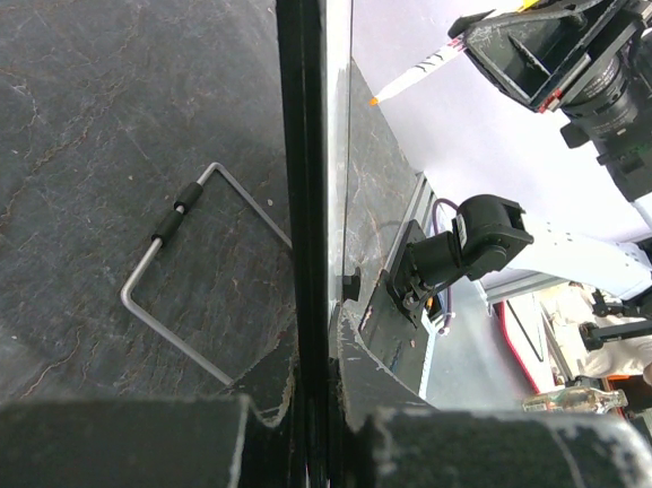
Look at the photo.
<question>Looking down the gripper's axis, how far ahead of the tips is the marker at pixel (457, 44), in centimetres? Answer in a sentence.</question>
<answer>The fingertips would come level with the marker at pixel (457, 44) after a forward move of 23 cm.</answer>
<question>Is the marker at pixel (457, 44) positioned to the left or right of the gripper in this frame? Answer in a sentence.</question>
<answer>The side of the gripper that the marker at pixel (457, 44) is on is the right.</answer>
